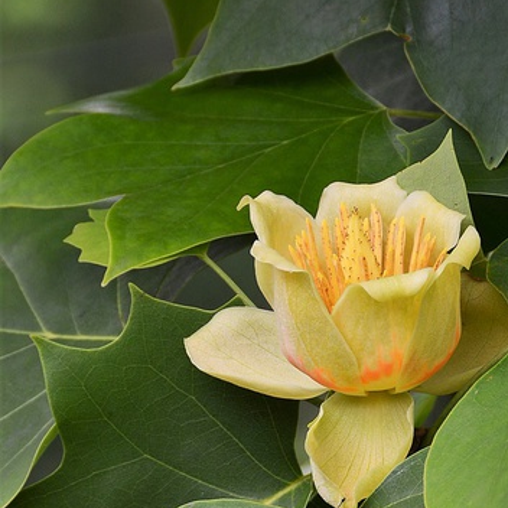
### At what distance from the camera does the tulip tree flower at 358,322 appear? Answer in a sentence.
Its depth is about 32.1 cm.

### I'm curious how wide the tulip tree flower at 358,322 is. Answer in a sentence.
My estimate is 6.5 cm.

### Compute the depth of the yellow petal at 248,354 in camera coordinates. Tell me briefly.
About 35.0 cm from the camera.

